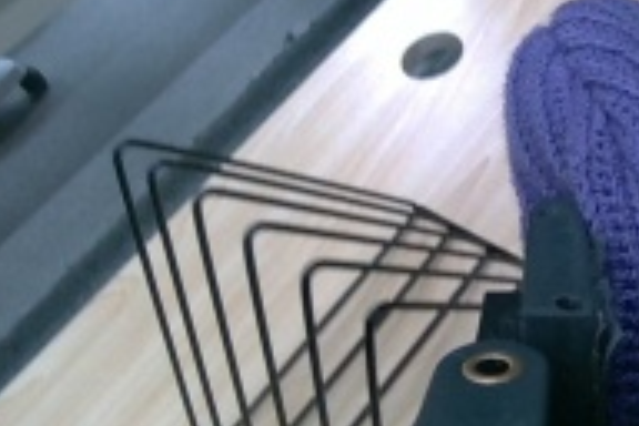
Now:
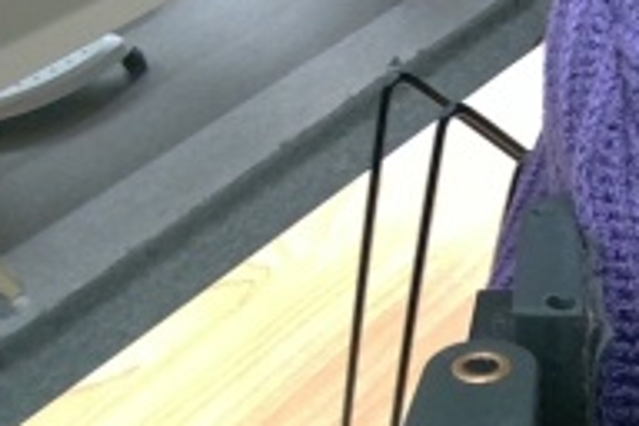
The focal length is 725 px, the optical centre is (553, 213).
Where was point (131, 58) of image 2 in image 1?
[29, 79]
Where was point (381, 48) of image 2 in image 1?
[273, 26]
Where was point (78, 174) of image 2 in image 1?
[3, 204]
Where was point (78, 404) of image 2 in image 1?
out of view
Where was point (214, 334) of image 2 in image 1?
[100, 340]
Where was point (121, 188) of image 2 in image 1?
[48, 209]
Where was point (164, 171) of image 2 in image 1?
[86, 185]
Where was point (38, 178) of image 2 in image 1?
out of view
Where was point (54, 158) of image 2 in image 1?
out of view
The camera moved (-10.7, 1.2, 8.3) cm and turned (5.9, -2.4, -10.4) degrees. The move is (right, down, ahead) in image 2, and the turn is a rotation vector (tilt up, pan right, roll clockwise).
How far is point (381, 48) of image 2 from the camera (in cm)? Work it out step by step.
Same point in image 1: (273, 26)
Lens distortion: small
With the camera's turn undone = (273, 26) rotated by (-5.9, 2.4, 10.4) degrees = (343, 63)
Shift in x = 343 - 381 = -38 px
Pixels from centre = 343 - 553 = -210 px
Depth = (focal length · move right - pixels from centre · move ahead) / shift = (725 · (-10.7) - (-210) · 8.3) / (-38) = (-7757.5 - (-1743)) / (-38) = -6014.5 / (-38) = 158.3 cm
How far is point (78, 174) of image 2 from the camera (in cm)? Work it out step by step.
Same point in image 1: (3, 204)
Lens distortion: too large to triangulate
Depth by eye ≈ 143.4 cm
